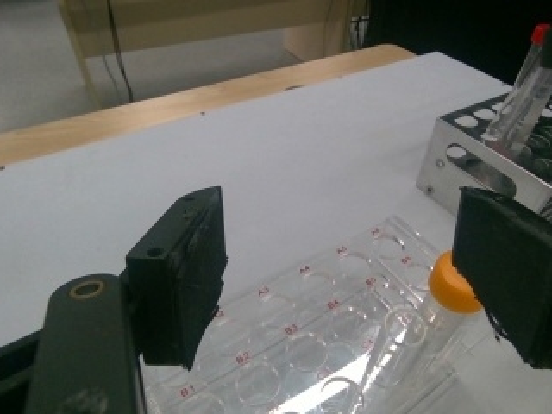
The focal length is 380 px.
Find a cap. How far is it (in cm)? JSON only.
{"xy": [451, 288], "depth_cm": 12.7}
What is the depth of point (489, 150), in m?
0.275
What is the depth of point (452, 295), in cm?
12.8
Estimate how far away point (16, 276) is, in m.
0.262
